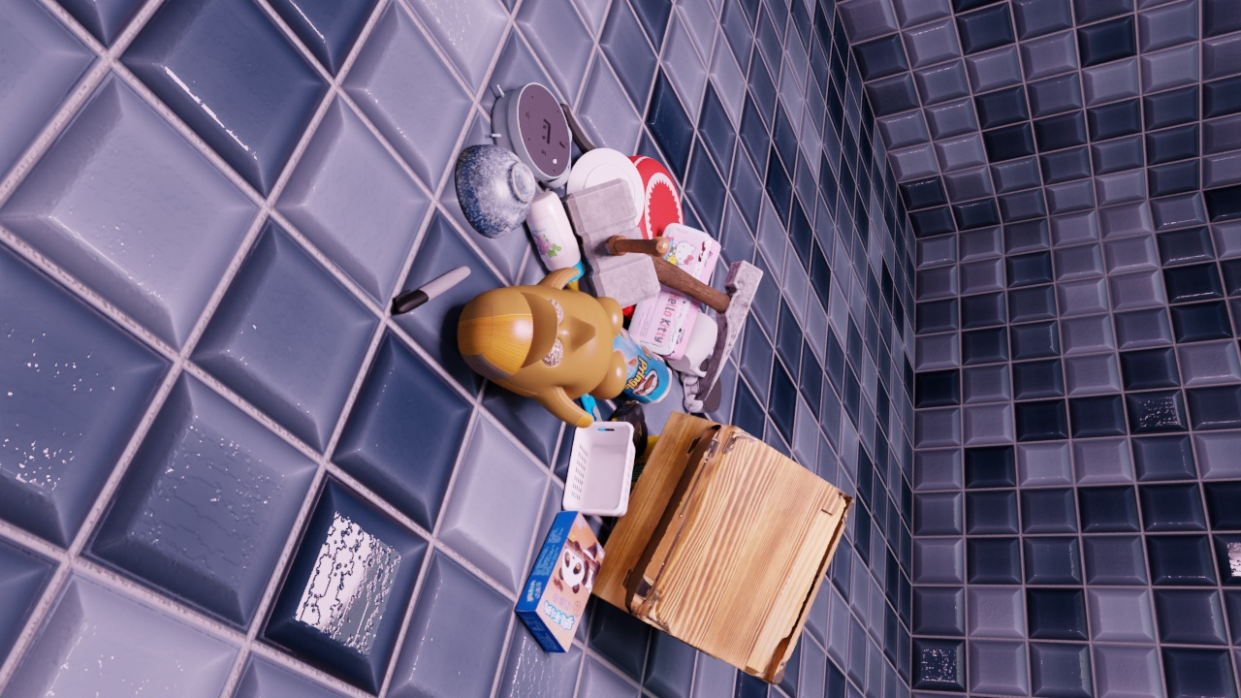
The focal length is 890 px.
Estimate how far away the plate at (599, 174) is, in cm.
128.1
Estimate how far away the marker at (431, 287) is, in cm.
96.7
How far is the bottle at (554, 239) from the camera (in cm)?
116.6
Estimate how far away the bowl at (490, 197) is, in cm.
106.8
